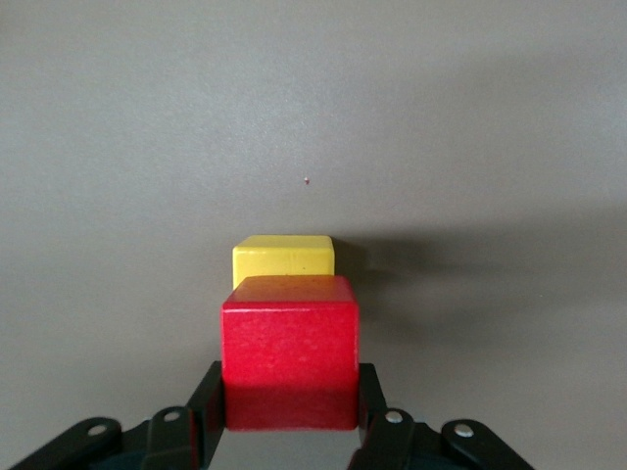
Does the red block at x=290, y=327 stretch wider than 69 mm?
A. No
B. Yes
A.
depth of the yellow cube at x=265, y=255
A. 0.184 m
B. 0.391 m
A.
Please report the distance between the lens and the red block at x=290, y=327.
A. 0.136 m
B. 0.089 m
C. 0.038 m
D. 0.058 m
A.
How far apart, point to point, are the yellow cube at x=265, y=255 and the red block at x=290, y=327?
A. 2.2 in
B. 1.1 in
A.
